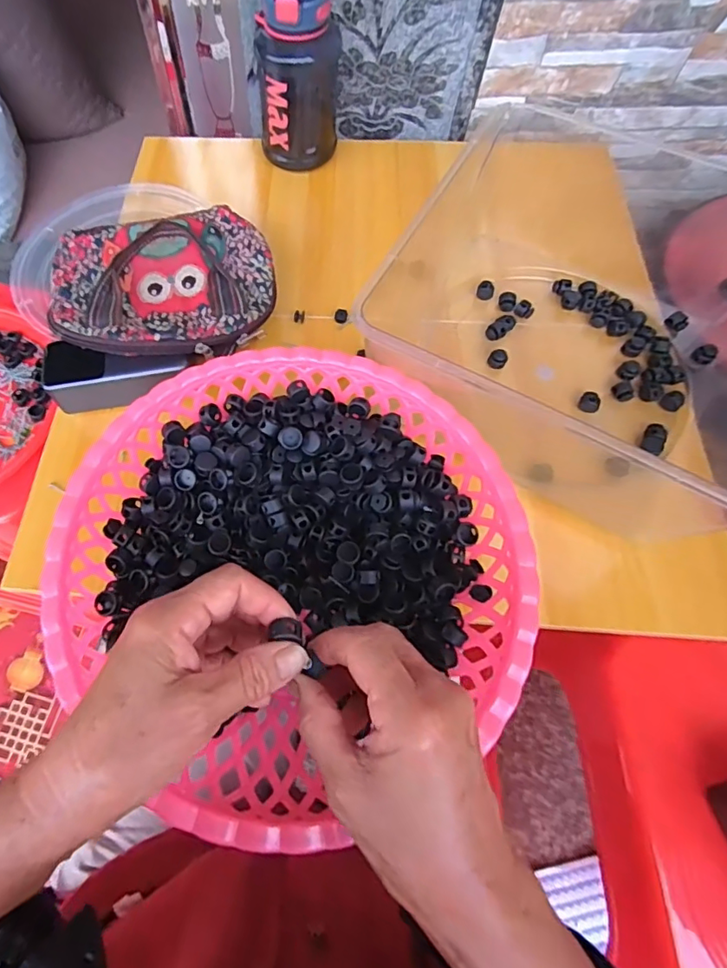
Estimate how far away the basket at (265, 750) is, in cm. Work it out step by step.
Edge pixels: (291, 346), (291, 852)
Physical size: about 35.5 cm
Size in pixels = 852 - 346 = 506 px
Focal length: about 520 px
Distance from the camera = focal length * physical size / size in pixels = 520 * 35.5 / 506 = 36.5 cm
